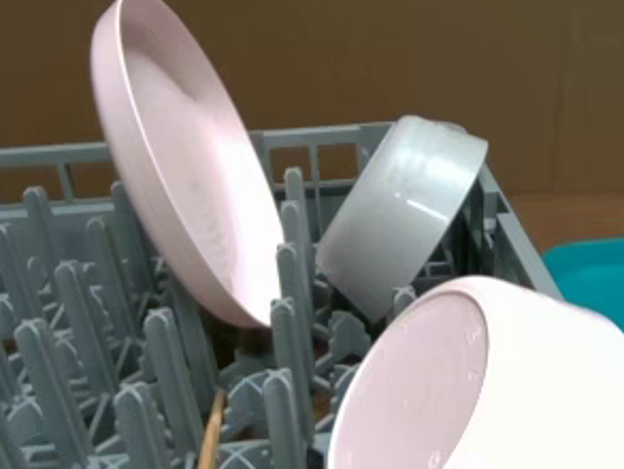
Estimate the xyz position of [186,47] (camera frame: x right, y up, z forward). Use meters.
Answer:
(-0.070, 0.107, 0.428)

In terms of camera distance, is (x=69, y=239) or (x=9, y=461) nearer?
(x=9, y=461)

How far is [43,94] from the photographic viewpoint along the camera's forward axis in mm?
587

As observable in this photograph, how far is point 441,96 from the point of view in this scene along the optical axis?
56.9 centimetres

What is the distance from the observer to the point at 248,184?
0.459 metres

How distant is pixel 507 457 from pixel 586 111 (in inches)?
18.24

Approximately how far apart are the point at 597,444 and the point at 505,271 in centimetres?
14.6

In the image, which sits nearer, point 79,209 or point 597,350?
point 597,350

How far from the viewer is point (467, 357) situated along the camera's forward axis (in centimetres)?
20.1

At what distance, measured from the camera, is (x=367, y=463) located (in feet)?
0.705

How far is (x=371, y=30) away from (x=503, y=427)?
16.80 inches

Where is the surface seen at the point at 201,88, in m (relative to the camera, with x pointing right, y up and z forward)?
(-0.065, 0.088, 0.447)

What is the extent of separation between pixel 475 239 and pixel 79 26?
0.355 meters

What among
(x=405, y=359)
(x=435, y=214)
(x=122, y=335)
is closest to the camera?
(x=405, y=359)

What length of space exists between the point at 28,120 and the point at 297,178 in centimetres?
27.2

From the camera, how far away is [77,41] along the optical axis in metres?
0.567

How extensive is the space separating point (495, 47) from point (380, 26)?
0.305ft

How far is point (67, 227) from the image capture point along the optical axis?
1.619ft

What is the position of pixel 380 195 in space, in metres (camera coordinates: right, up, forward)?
(0.034, 0.019, 0.333)

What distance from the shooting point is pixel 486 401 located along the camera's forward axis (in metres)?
0.181

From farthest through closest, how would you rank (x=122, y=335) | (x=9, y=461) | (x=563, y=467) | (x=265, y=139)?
(x=265, y=139), (x=122, y=335), (x=9, y=461), (x=563, y=467)

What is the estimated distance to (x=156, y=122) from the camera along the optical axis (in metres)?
0.399
